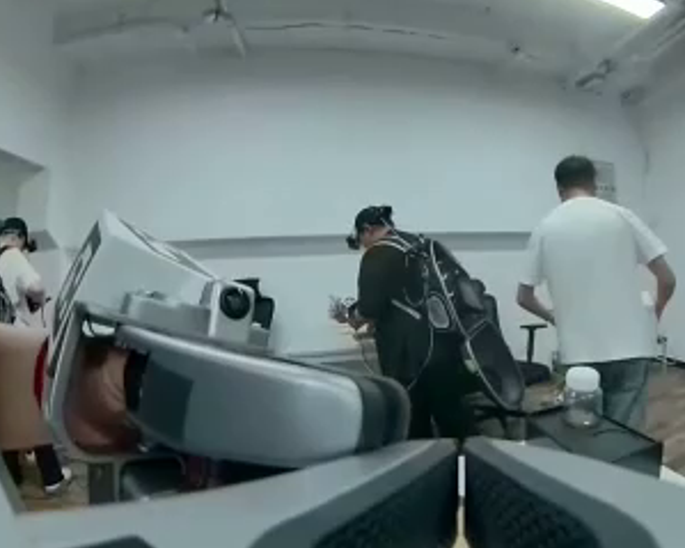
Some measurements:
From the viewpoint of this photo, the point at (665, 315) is 242 cm away.
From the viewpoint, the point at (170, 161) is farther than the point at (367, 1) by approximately 51 cm.
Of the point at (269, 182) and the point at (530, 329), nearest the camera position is the point at (530, 329).
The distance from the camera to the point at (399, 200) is 273 cm.
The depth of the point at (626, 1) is 127 cm.
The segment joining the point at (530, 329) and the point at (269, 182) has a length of 227 cm.
